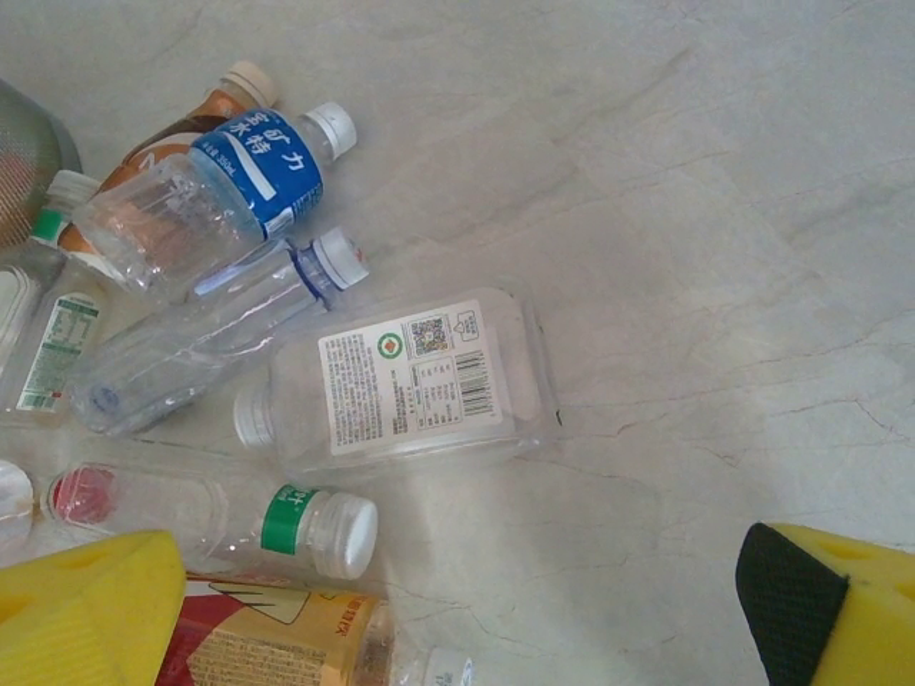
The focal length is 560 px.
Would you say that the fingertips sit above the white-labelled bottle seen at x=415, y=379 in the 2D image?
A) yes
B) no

B

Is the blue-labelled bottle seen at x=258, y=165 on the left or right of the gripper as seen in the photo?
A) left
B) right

A

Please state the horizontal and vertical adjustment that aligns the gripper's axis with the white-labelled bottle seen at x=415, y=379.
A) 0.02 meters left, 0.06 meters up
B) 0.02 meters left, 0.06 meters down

B

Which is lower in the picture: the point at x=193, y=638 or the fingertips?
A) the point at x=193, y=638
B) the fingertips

A

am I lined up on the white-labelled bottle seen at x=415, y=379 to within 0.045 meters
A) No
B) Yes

A

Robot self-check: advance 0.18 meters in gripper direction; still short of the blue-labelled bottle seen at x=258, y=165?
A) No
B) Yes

B

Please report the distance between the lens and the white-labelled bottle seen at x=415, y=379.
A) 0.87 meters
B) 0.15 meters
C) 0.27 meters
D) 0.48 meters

C

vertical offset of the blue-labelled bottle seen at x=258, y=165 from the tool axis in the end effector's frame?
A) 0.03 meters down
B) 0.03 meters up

B

